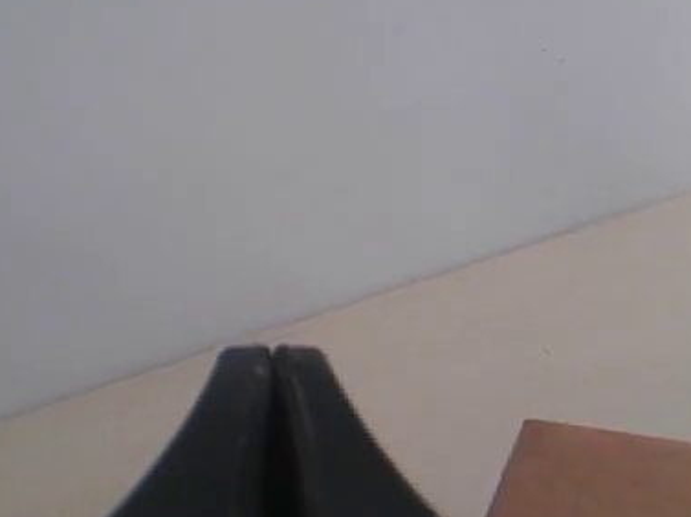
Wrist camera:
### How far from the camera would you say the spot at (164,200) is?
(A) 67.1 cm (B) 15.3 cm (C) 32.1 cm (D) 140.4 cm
(A)

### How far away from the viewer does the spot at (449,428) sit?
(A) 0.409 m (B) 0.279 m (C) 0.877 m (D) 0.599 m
(D)

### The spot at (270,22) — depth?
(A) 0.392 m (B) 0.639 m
(B)

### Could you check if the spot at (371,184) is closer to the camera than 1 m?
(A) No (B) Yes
(B)

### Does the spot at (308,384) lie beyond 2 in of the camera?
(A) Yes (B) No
(A)

